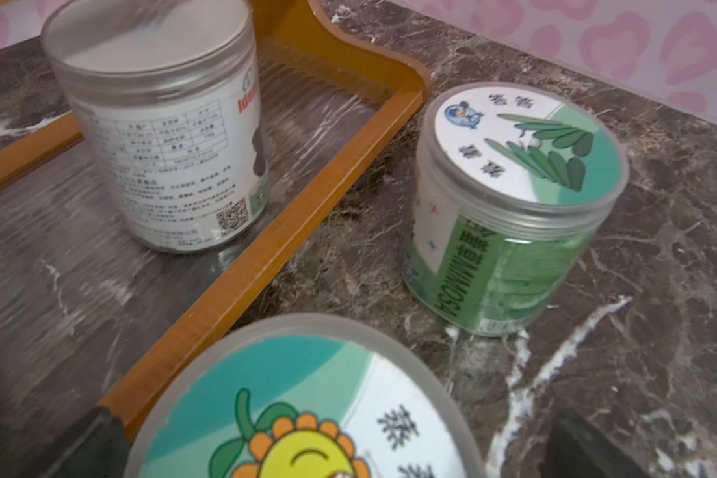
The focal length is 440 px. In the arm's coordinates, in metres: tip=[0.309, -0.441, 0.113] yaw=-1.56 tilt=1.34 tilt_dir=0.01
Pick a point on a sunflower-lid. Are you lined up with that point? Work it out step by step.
Sunflower-lid: pixel (303, 462)
Going straight down, the gripper lands at: (330, 447)
Error right in the image ≈ -0.006 m
Error up in the image ≈ -0.003 m
Image right, in the arm's axes = (cos(yaw), sin(yaw)) = (cos(-1.56), sin(-1.56)) = (0.011, -1.000)
Image up, in the arm's axes = (-sin(yaw), cos(yaw)) = (1.000, 0.011)
Move = error right * image right + error up * image up = -0.006 * (0.011, -1.000) + (-0.003) * (1.000, 0.011) = (-0.003, 0.006) m
Goal = tip + move = (0.309, -0.441) + (-0.003, 0.006) = (0.306, -0.435) m
Length of the move = sqrt((-0.003)^2 + 0.006^2) = 0.007 m
Lined up (within 0.02 m)? 0.007 < 0.02, so yes
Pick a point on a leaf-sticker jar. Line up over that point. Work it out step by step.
Leaf-sticker jar: pixel (520, 169)
Going straight down, the gripper lands at: (330, 447)
Error right in the image ≈ 0.074 m
Error up in the image ≈ 0.092 m
Image right, in the arm's axes = (cos(yaw), sin(yaw)) = (cos(-1.56), sin(-1.56)) = (0.011, -1.000)
Image up, in the arm's axes = (-sin(yaw), cos(yaw)) = (1.000, 0.011)
Move = error right * image right + error up * image up = 0.074 * (0.011, -1.000) + 0.092 * (1.000, 0.011) = (0.093, -0.073) m
Goal = tip + move = (0.309, -0.441) + (0.093, -0.073) = (0.402, -0.514) m
Length of the move = sqrt(0.093^2 + (-0.073)^2) = 0.118 m
Already lined up (within 0.02 m)? 0.118 >= 0.02, so no
